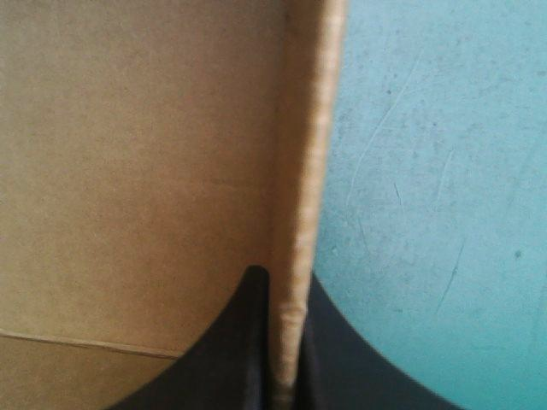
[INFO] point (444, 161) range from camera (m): 0.24
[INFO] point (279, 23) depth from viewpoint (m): 0.17
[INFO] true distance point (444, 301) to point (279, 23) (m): 0.17
